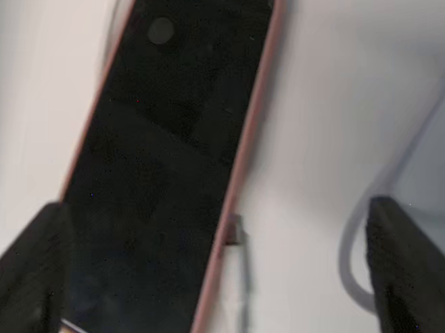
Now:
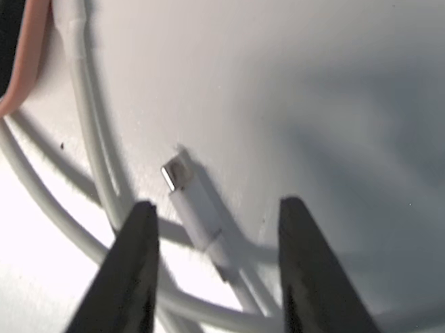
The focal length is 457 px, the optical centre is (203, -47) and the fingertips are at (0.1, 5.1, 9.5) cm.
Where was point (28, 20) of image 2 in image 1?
[204, 303]
